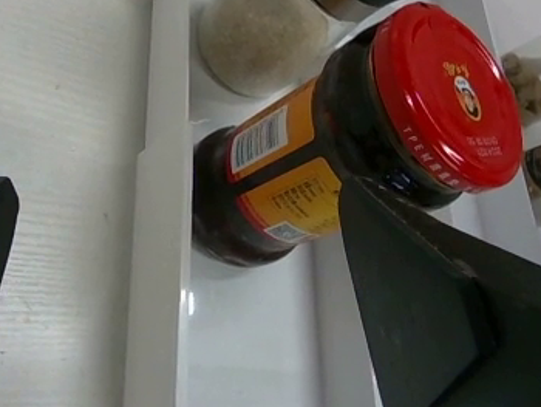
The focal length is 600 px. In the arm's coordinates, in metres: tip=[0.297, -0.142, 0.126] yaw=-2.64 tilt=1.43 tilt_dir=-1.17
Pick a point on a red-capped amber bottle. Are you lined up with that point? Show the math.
Red-capped amber bottle: pixel (391, 133)
Spot straight below the gripper: (19, 290)
Gap right in the picture ≈ 0.066 m
Gap up in the picture ≈ 0.028 m
Picture right, in the arm's axes = (cos(yaw), sin(yaw)) = (cos(-2.64), sin(-2.64)) = (-0.877, -0.481)
Picture up, in the arm's axes = (-sin(yaw), cos(yaw)) = (0.481, -0.877)
Move = gap right × picture right + gap up × picture up = 0.066 × (-0.877, -0.481) + 0.028 × (0.481, -0.877) = (-0.044, -0.056) m
New position = tip + move = (0.297, -0.142) + (-0.044, -0.056) = (0.253, -0.198) m
Length of the move = √((-0.044)² + (-0.056)²) = 0.071 m
Lined up (within 0.02 m)? 0.071 ≥ 0.02, so no
